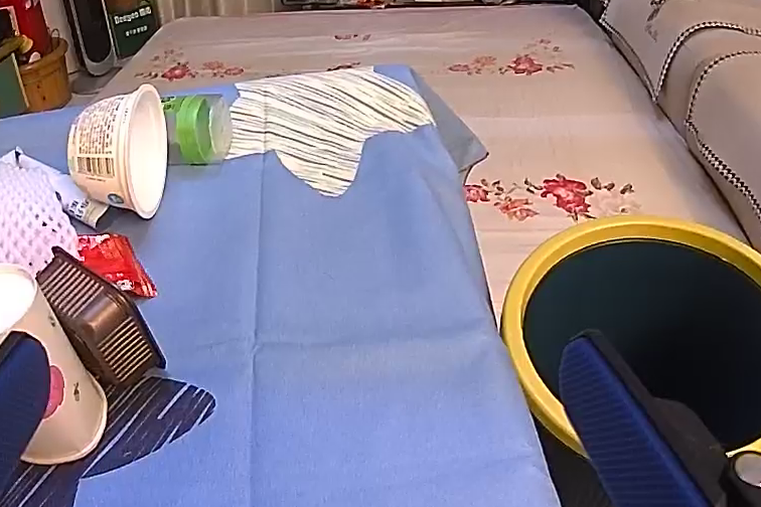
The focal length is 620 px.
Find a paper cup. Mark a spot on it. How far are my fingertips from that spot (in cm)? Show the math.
Where the fingertips would meet: pixel (308, 337), depth ≈ 12.9 cm
Paper cup: pixel (121, 137), depth ≈ 38.9 cm
Ahead = object depth − fingertip depth = 38.9 − 12.9 = 26.0 cm
Right of the fingertips ≈ -11.9 cm
Down from the fingertips ≈ -5.6 cm
Total distance = √(ahead² + right² + down²) = √(26.0² + (-11.9)² + (-5.6)²) = 29.1 cm
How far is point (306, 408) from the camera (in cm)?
29.0
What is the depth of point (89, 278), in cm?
29.0
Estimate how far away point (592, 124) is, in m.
1.512
